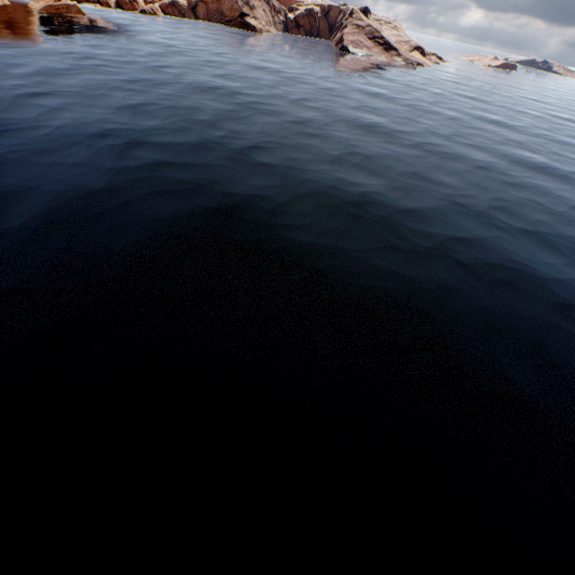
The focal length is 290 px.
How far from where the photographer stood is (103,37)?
48.2 meters

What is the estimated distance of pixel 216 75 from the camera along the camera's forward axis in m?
41.0

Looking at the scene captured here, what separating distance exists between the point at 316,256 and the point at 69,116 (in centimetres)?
2409

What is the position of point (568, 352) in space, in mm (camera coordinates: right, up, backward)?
(12733, -2954, -13039)

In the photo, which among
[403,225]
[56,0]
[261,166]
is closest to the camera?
[403,225]

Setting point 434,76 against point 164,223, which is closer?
point 164,223

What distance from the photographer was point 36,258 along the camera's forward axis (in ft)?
40.3

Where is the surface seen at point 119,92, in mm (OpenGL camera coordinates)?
(-17166, 20019, -29453)

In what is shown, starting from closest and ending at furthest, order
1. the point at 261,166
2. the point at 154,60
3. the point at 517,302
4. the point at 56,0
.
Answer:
the point at 517,302 < the point at 261,166 < the point at 154,60 < the point at 56,0

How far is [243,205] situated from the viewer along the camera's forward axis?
17688mm

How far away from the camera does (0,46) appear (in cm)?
3488

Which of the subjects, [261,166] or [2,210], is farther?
[261,166]

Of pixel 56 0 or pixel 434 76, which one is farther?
pixel 434 76

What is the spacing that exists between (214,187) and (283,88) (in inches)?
1258

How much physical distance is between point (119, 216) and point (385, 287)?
14297mm

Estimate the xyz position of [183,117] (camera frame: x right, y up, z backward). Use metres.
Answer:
(-9.76, 16.01, -27.03)

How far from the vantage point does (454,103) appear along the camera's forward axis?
5306 cm

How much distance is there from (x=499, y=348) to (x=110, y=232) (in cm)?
1892

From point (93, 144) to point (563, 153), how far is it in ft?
181

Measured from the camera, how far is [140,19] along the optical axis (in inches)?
2790

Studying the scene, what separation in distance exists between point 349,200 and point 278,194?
5008 mm

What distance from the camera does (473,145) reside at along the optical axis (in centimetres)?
3512

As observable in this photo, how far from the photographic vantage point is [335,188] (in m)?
21.2
